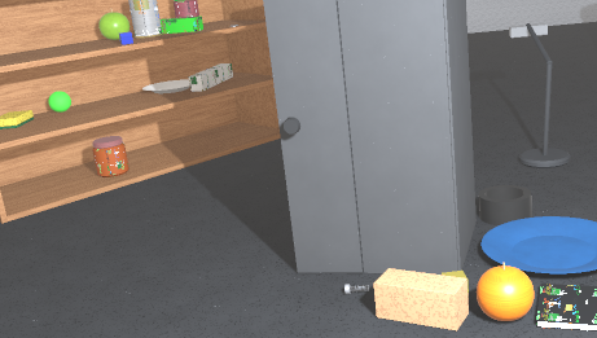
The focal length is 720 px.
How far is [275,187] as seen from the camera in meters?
1.74

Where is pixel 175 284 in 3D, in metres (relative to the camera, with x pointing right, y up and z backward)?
(-0.213, -0.201, -1.277)

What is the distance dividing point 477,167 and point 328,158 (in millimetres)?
655

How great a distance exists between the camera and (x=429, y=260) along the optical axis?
1.18m

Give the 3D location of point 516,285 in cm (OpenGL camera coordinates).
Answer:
(30.1, -16.2, -97.6)

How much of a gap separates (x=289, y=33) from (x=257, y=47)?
1.14 meters

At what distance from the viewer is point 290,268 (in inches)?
50.32

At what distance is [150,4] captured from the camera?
198.3 centimetres

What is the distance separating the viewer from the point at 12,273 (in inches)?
55.75

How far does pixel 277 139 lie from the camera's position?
2.20 metres

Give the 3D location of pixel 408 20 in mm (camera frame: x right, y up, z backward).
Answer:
(165, 223, -1067)

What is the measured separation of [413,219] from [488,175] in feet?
1.78

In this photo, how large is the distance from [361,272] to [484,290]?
273 millimetres

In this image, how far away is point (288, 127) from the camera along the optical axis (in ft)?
3.75

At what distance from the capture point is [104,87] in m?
2.13

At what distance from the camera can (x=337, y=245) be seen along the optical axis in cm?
121.5
